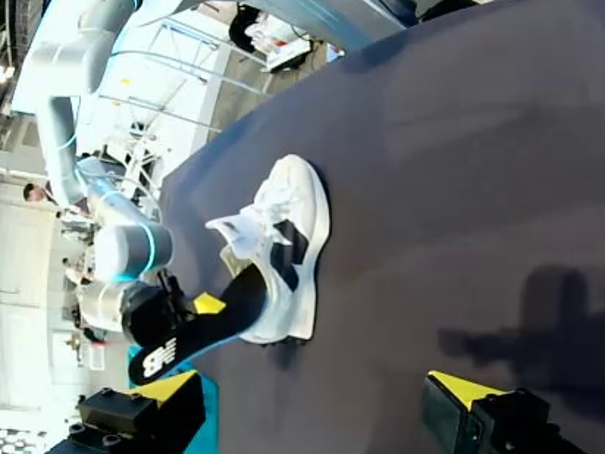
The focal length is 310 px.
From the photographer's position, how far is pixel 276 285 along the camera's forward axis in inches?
15.99

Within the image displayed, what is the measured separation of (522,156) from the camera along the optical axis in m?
0.266

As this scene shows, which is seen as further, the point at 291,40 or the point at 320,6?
the point at 291,40

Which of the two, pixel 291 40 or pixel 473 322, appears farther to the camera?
pixel 291 40

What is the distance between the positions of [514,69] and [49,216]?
23.595ft

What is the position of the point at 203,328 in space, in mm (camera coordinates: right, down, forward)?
(-125, 124, 360)

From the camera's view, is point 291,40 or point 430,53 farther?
point 291,40

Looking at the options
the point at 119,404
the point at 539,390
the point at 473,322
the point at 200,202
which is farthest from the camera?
the point at 200,202

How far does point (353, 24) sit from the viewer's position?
716 mm

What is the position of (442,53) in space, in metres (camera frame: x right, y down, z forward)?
(0.193, -0.252, 0.360)

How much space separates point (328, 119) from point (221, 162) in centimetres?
38.2

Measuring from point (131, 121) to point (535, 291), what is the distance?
17.491 ft

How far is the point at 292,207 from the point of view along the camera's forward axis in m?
0.439

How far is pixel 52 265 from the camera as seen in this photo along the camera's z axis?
191.95 inches

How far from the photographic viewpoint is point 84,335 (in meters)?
5.165

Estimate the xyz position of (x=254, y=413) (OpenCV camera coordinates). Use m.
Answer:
(-0.093, 0.346, 0.502)

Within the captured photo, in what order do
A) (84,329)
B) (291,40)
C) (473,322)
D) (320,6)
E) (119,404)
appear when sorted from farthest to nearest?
(84,329), (291,40), (320,6), (473,322), (119,404)

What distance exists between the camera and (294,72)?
2097 millimetres

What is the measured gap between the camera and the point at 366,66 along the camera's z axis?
46.6cm

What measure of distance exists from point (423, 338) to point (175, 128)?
12.951ft

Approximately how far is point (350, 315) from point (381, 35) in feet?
2.568

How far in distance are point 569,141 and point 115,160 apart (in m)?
4.590

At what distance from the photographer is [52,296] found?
4.827m
